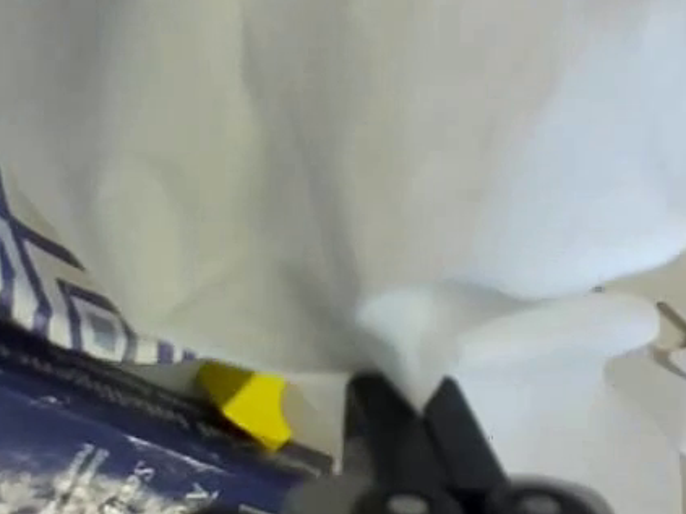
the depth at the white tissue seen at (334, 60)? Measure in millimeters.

155

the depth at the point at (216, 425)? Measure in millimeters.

424

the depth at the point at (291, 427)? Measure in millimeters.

432

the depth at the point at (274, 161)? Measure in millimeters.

159

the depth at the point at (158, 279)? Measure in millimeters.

161

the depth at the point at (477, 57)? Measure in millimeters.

156

